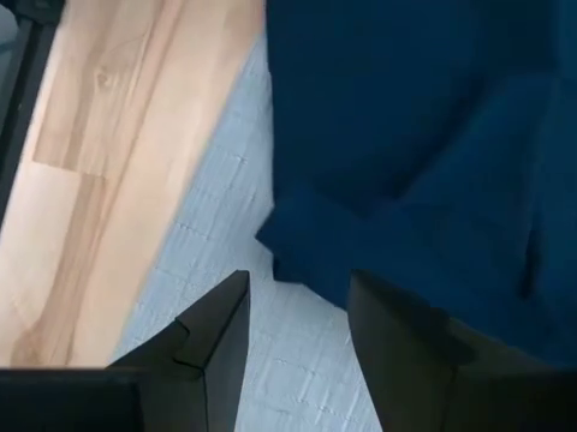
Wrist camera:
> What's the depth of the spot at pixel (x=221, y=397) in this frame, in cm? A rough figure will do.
Approximately 7 cm.
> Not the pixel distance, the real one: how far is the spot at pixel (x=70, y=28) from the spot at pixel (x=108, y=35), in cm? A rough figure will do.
roughly 2 cm
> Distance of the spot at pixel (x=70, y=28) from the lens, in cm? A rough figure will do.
The camera is 23 cm from the spot at pixel (x=70, y=28).
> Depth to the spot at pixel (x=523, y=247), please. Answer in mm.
Looks like 298 mm.
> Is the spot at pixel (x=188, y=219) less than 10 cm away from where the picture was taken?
No
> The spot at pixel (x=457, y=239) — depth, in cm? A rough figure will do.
Looks like 29 cm.
